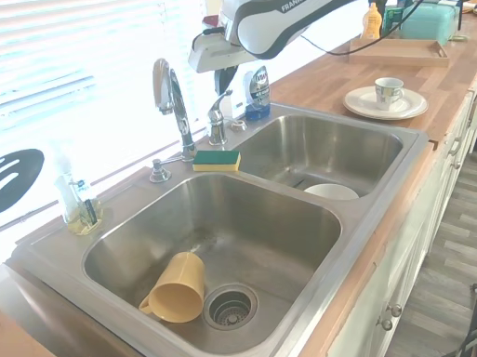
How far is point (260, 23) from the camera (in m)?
0.597
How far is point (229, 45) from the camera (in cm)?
76.5
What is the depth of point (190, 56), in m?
0.756
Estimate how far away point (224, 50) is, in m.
0.773
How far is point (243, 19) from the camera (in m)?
0.608
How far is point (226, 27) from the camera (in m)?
0.728
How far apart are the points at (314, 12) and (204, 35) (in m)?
0.259
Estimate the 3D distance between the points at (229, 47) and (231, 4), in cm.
9.9
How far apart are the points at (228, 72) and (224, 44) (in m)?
0.096
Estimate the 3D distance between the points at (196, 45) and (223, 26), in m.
0.065
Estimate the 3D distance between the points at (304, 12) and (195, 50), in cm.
26.8
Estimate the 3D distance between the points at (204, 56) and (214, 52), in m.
0.026
